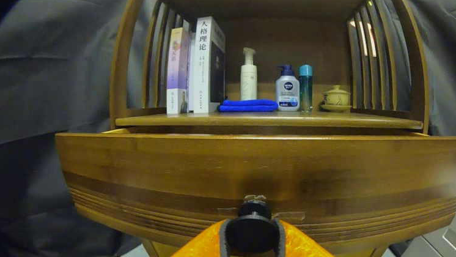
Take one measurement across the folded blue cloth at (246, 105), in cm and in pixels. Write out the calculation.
Real size ≈ 13.7 cm
Endpoints: (219, 105), (277, 105)
Apparent size = 277 − 219 = 58 px
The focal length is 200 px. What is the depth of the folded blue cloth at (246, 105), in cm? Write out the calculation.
Depth = focal length × real size ÷ apparent size = 200 × 13.7 ÷ 58 = 47.2 cm
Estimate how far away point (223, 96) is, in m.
0.560
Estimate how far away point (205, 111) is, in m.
0.429
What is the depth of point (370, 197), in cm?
15.9
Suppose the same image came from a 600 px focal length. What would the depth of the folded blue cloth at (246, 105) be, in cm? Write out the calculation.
Depth = focal length × real size ÷ apparent size = 600 × 13.7 ÷ 58 = 141.7 cm
